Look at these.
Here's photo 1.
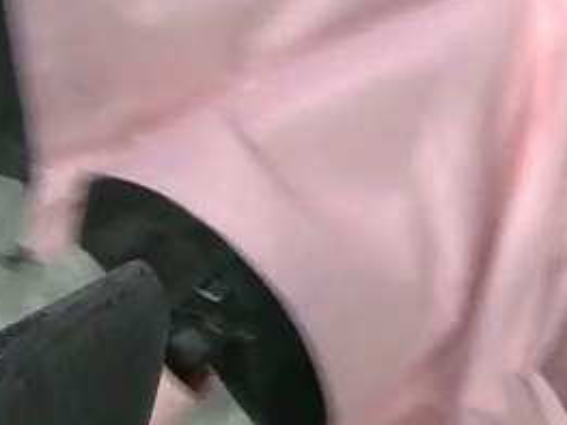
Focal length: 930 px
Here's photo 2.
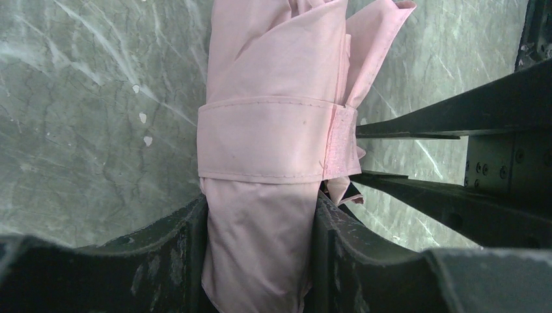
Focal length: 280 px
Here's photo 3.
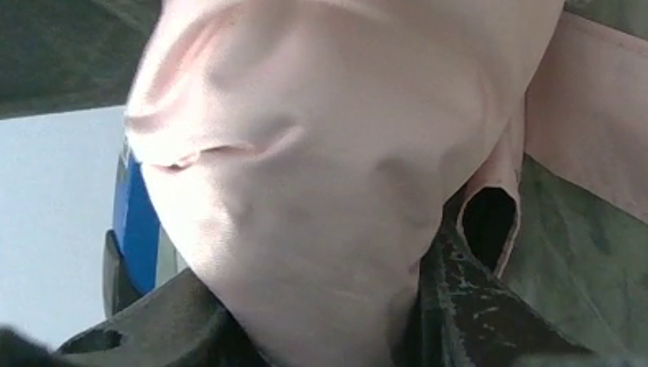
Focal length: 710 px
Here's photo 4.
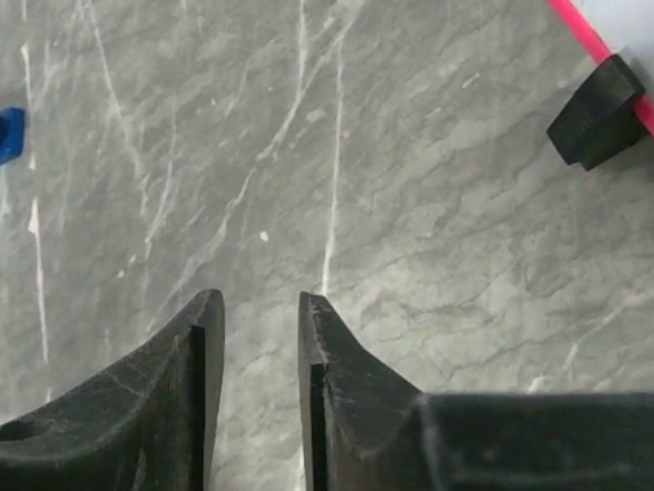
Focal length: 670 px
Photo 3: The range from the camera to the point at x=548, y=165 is 130 millimetres.
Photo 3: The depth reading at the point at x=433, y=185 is 98 millimetres.
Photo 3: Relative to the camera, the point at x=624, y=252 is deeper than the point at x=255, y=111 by 29 millimetres.
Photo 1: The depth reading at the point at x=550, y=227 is 210 millimetres.
